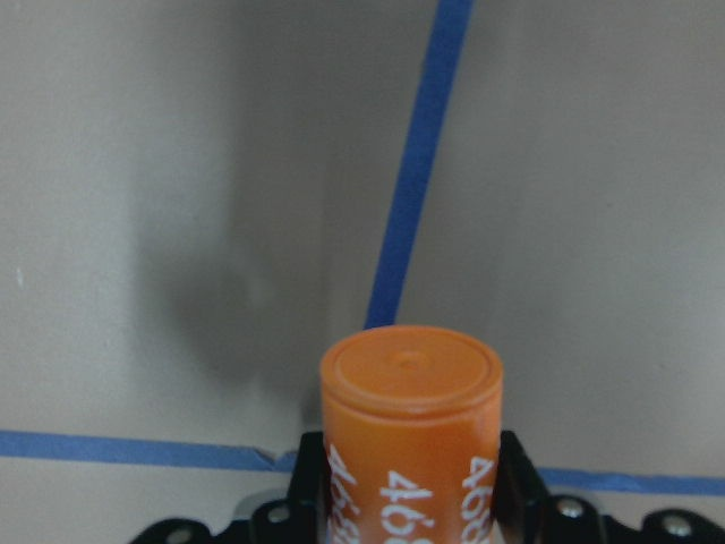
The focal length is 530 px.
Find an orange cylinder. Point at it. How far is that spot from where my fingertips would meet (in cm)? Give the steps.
Where the fingertips would meet: at (406, 462), depth ≈ 16.0 cm
Orange cylinder: at (411, 393), depth ≈ 12.3 cm
Forward = object depth − fingertip depth = 12.3 − 16.0 = -3.7 cm
Right of the fingertips ≈ -0.2 cm
Down from the fingertips ≈ -2.9 cm
Straight-line distance = √(forward² + right² + down²) = √((-3.7)² + (-0.2)² + (-2.9)²) = 4.7 cm
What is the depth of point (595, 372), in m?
0.198
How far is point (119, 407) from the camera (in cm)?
17.3
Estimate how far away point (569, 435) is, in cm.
20.6
